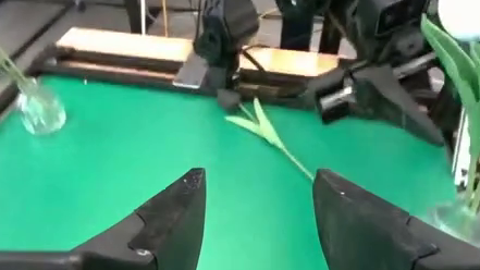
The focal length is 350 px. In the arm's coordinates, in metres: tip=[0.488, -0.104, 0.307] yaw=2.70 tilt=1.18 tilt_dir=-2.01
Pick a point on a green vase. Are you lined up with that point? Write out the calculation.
Green vase: pixel (465, 223)
Where the gripper would land if lowered vertically: below the picture
Gap right in the picture ≈ 0.212 m
Gap up in the picture ≈ 0.108 m
Picture right, in the arm's axes = (cos(yaw), sin(yaw)) = (cos(2.70), sin(2.70)) = (-0.904, 0.427)
Picture up, in the arm's axes = (-sin(yaw), cos(yaw)) = (-0.427, -0.904)
Move = gap right × picture right + gap up × picture up = 0.212 × (-0.904, 0.427) + 0.108 × (-0.427, -0.904) = (-0.238, -0.007) m
Goal = tip + move = (0.488, -0.104) + (-0.238, -0.007) = (0.250, -0.111) m
Distance to move = √((-0.238)² + (-0.007)²) = 0.238 m
Lined up (within 0.02 m)? 0.238 ≥ 0.02, so no
